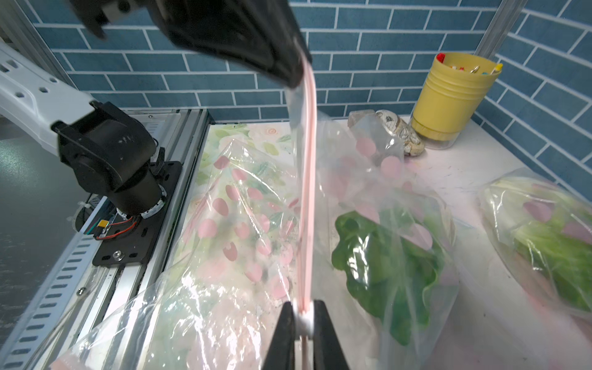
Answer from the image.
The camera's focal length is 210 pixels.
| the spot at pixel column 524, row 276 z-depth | 30 centimetres |
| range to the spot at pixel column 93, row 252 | 30 centimetres |
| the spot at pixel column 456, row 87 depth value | 39 centimetres |
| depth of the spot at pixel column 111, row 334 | 24 centimetres |
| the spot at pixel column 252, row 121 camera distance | 60 centimetres |
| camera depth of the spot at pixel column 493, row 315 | 27 centimetres |
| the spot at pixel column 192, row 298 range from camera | 27 centimetres |
